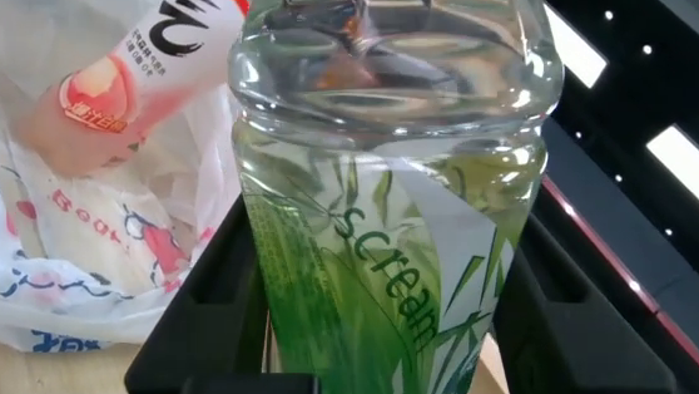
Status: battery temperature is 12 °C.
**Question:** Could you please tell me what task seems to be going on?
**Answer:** The gripper seems to be picking up or handling a clear bottle with a green label.

**Question:** Depth estimate for the point at (16, 198), please. Use cm.
**Answer:** 24.3 centimetres

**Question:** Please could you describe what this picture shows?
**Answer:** A clear plastic bottle with a green, leafy label stands between two black gripper jaws, with a pinkish bottle in a printed white plastic bag to the left and bright ceiling lights at the upper right.

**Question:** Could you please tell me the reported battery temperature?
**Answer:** The reported battery temperature is 12 °C.

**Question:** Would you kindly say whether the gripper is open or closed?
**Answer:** The gripper's jaws are apart, with a bottle between them.

